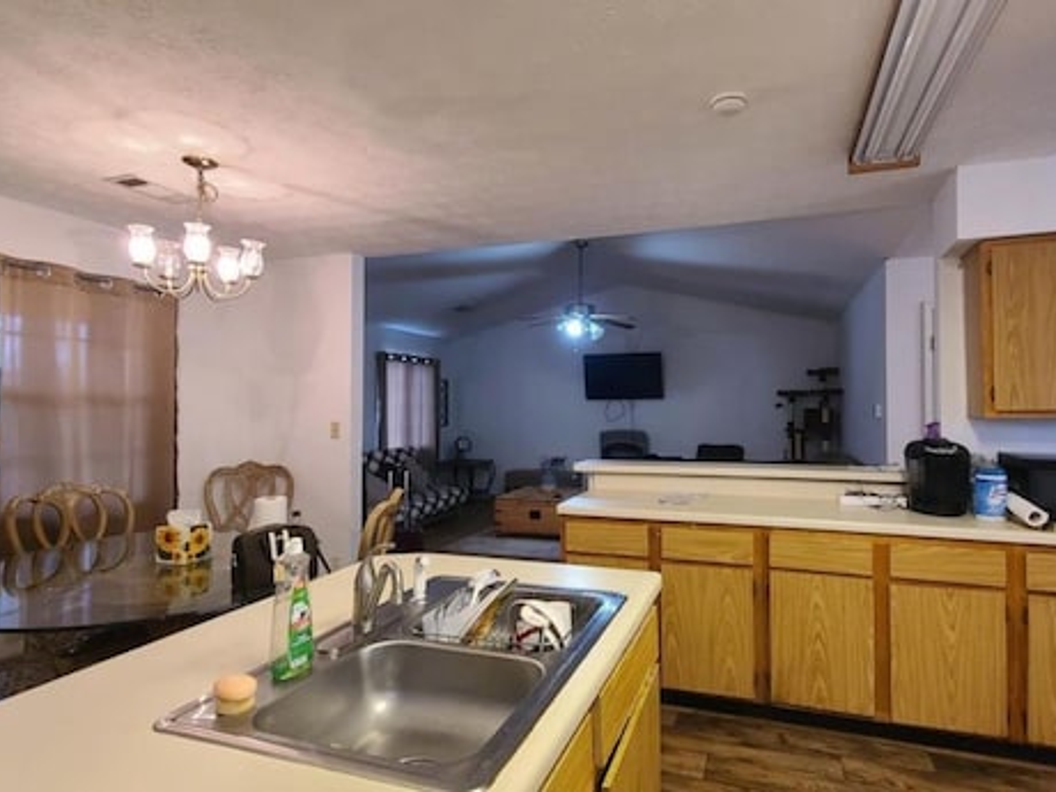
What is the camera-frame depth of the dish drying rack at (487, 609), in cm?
129.2
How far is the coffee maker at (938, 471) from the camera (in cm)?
239.6
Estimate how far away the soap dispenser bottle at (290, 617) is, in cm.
106.5
